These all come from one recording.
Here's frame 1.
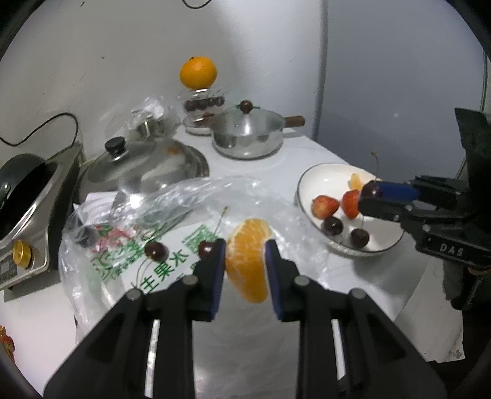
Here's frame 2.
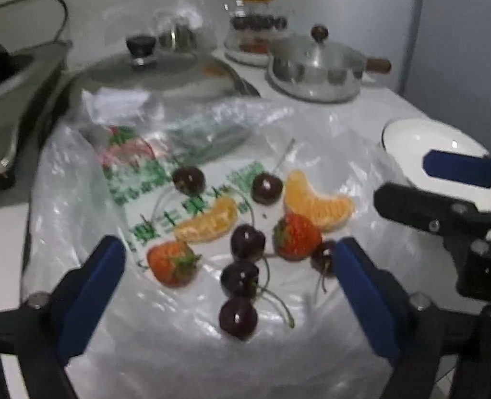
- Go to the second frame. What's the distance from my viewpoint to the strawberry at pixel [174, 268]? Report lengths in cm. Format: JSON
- {"answer_cm": 18.3}
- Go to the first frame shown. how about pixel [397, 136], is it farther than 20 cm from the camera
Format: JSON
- {"answer": true}
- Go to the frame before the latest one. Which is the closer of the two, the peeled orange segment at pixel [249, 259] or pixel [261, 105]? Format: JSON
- {"answer": "peeled orange segment at pixel [249, 259]"}
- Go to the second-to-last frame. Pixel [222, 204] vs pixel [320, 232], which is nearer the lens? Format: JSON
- {"answer": "pixel [320, 232]"}
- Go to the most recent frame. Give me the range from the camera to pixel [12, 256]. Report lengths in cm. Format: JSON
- {"answer_cm": 19.6}
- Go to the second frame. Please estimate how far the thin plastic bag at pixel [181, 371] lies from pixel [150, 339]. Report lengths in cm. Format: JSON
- {"answer_cm": 2.7}
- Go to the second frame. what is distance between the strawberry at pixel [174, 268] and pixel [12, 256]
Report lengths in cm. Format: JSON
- {"answer_cm": 15.8}
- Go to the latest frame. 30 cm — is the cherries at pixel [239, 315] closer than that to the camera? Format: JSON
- {"answer": true}
